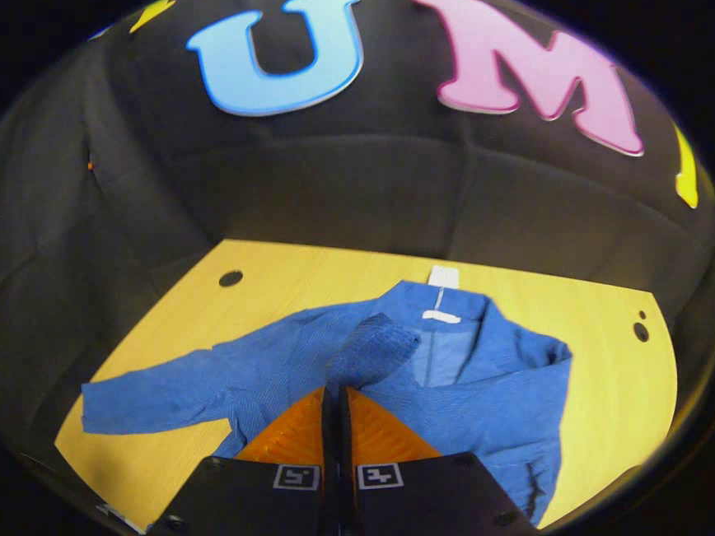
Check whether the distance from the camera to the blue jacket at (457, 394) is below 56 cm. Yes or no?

Yes

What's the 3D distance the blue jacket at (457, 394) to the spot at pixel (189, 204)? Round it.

0.72 m

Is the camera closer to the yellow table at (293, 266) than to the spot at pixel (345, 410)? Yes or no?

No

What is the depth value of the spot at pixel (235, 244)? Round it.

0.65 m

